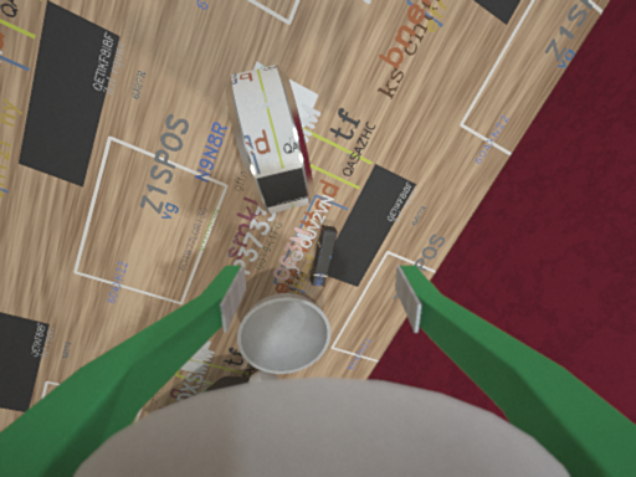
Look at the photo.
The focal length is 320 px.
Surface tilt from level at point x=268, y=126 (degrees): 17
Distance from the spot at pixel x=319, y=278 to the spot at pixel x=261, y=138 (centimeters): 15
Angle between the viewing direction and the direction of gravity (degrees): 23
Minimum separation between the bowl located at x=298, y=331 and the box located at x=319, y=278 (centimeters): 1
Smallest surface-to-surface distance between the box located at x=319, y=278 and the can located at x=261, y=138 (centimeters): 4
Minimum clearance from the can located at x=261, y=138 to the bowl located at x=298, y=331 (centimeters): 8
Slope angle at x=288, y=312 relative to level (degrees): 0
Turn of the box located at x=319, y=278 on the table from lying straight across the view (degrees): 78
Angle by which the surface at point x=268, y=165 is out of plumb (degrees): 81
